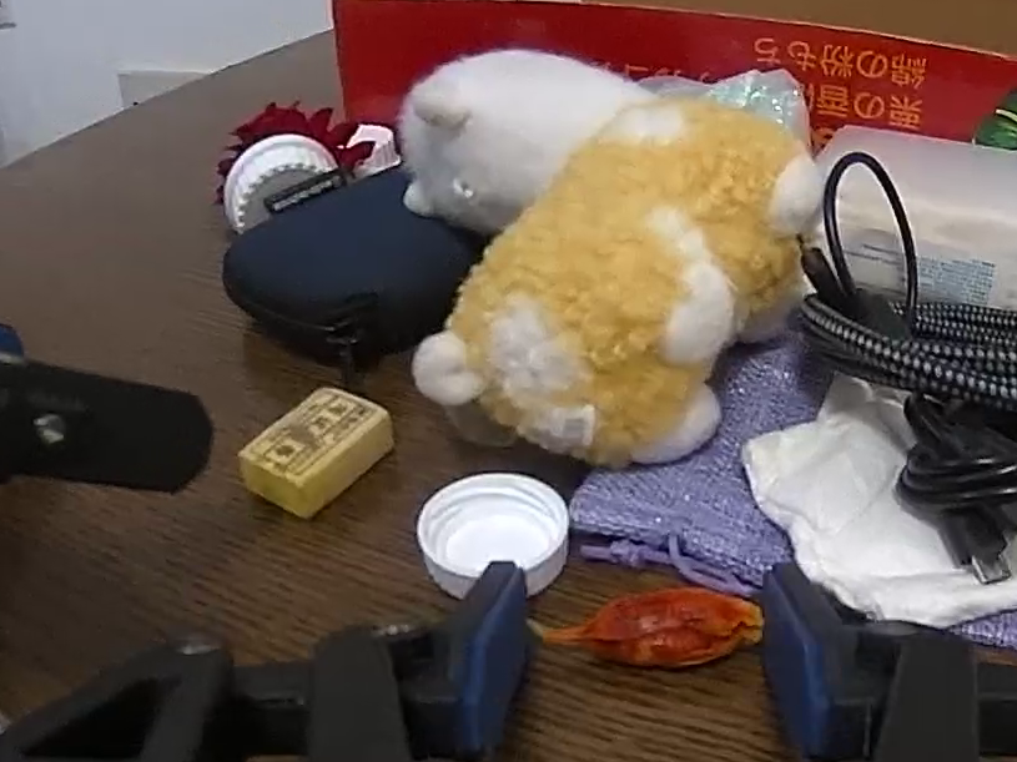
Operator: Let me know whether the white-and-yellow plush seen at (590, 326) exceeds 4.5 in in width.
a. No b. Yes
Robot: a.
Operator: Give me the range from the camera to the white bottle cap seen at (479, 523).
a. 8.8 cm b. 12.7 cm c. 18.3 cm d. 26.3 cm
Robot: c.
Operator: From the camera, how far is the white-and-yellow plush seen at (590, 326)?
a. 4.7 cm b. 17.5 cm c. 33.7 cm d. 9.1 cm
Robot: b.
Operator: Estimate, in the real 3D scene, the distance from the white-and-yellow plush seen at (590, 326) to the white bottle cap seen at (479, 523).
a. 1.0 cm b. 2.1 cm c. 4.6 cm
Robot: c.
